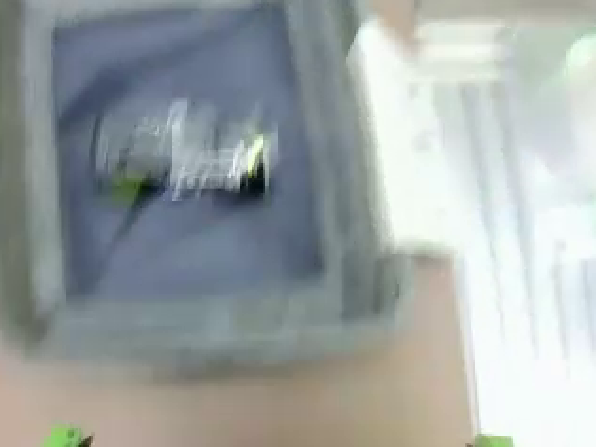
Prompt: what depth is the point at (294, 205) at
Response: The depth is 433 millimetres.

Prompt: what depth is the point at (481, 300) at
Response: The depth is 584 millimetres.

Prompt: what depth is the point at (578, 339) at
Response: The depth is 585 millimetres.

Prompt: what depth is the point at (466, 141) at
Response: The depth is 614 millimetres.

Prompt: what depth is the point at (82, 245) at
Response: The depth is 416 millimetres.

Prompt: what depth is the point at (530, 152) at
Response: The depth is 608 millimetres.

